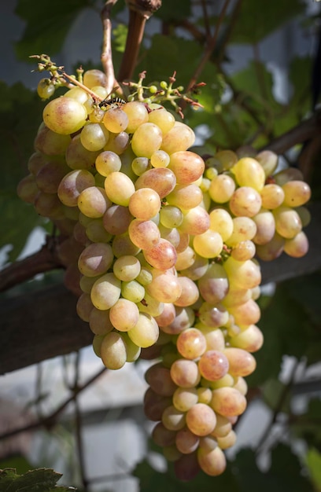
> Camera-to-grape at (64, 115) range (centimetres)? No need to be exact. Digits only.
43
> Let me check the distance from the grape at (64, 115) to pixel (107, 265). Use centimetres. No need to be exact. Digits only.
8
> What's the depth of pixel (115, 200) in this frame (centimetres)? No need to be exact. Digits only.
43
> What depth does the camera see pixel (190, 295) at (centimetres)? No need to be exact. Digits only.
47
